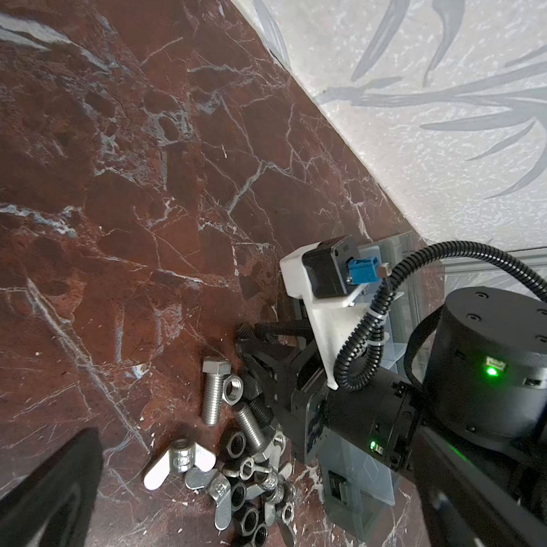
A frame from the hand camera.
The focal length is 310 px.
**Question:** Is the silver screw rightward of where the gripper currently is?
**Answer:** No.

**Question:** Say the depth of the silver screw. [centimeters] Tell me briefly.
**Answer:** The silver screw lies at roughly 25.6 cm from the camera.

